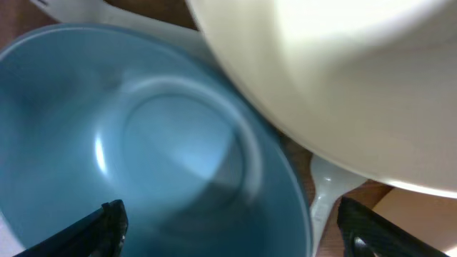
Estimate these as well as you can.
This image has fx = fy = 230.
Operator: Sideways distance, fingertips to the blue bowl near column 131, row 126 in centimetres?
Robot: 6.9 left
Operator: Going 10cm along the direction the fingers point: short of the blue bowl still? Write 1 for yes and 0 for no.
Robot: 0
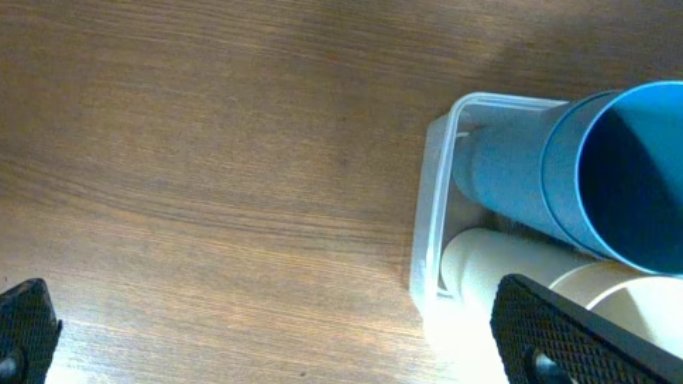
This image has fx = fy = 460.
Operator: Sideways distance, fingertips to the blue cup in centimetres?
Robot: 21.3 right
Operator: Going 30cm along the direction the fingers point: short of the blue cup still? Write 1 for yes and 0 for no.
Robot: 0
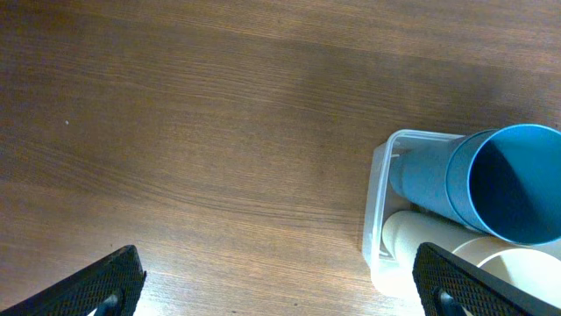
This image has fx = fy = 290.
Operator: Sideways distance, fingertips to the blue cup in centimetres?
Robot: 20.4 right
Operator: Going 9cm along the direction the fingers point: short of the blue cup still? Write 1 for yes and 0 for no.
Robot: 1
